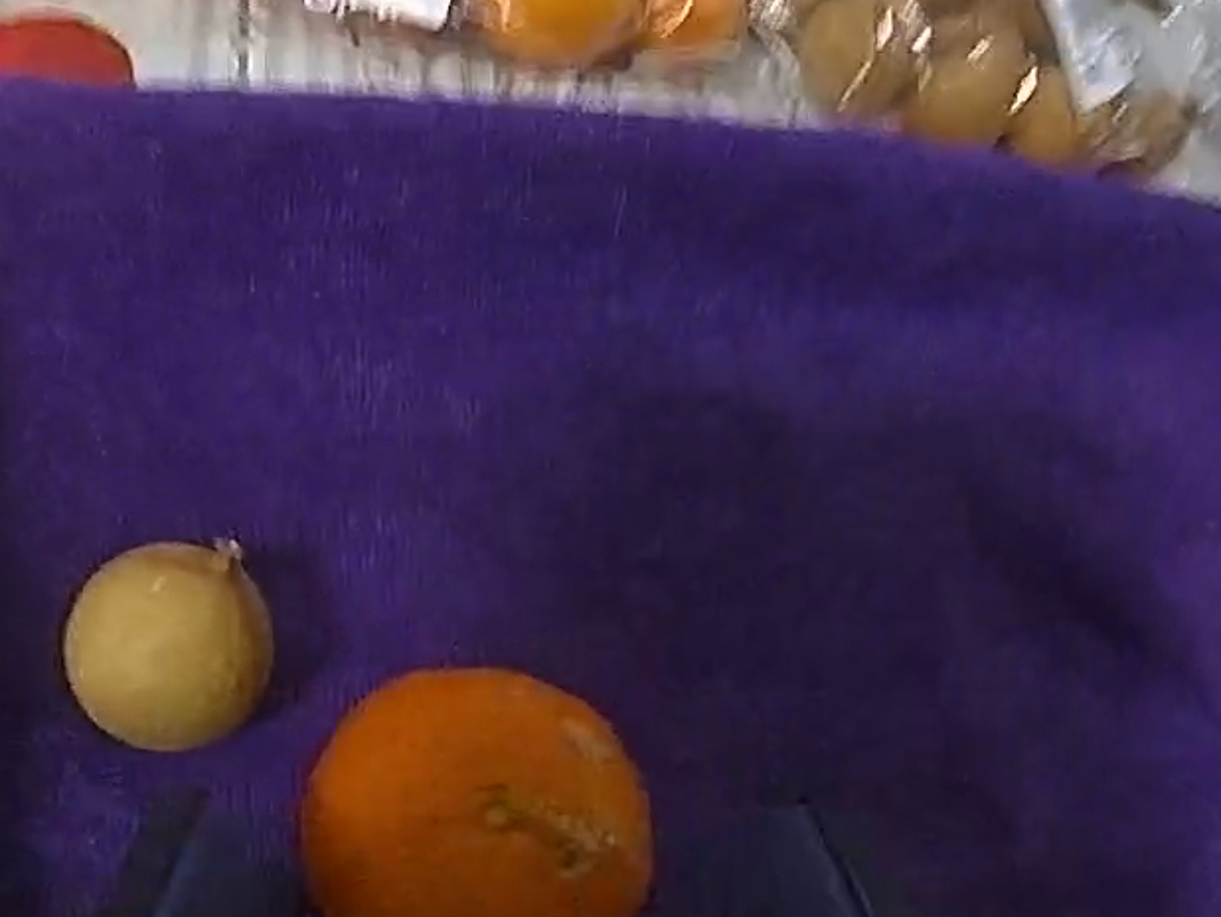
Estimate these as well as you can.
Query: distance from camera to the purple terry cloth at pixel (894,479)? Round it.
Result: Looks like 21 cm.
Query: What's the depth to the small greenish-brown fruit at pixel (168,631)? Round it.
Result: 14 cm from the camera.
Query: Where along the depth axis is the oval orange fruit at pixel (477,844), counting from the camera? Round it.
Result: About 13 cm from the camera.
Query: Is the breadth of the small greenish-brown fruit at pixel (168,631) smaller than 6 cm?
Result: yep
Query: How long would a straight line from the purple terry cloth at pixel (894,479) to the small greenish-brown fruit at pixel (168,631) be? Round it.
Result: It comes to 13 cm.
